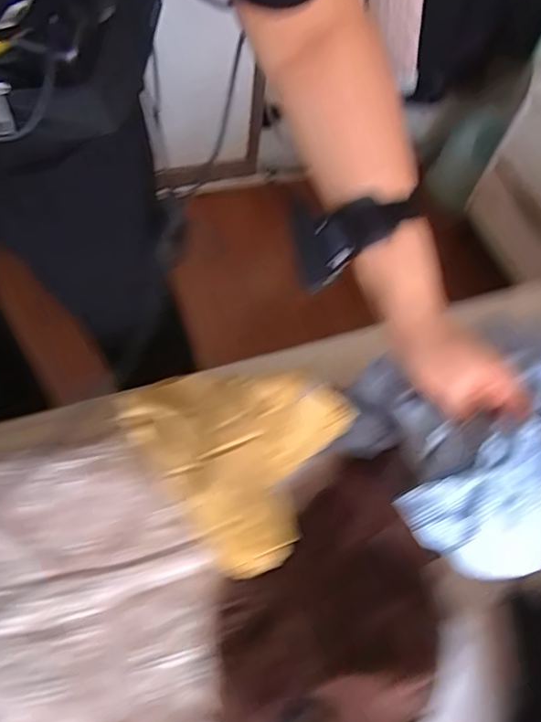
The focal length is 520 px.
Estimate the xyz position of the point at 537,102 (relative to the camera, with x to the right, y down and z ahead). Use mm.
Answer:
(605, -585, 1185)

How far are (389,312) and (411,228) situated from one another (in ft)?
0.206

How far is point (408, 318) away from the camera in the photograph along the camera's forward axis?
0.380 m

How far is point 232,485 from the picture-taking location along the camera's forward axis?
1.644 ft

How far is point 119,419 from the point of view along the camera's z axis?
22.04 inches

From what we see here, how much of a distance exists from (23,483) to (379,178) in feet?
1.406

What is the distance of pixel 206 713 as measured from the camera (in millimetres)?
433

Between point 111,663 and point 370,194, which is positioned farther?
point 111,663

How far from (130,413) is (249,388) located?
134mm

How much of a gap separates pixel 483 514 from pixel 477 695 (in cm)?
18.7

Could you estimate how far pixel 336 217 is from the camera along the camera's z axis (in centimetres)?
40.3

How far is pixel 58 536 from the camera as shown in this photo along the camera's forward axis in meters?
0.500

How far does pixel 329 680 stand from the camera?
1.270 feet

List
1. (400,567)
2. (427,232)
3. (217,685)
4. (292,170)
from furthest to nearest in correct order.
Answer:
(292,170) > (400,567) > (217,685) > (427,232)

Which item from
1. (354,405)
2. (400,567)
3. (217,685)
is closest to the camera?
(217,685)

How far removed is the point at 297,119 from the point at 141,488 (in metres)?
0.364

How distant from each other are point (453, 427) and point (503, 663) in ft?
0.861

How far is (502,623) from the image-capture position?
1.644 ft

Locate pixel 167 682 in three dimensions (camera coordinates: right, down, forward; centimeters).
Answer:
(-8.7, 27.3, 44.3)

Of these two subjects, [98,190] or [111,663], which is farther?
[98,190]

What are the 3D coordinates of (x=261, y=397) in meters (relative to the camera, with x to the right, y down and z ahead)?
(-0.009, 0.037, 0.537)

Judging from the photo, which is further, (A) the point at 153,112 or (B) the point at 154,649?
(A) the point at 153,112

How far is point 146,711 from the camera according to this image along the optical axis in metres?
0.429
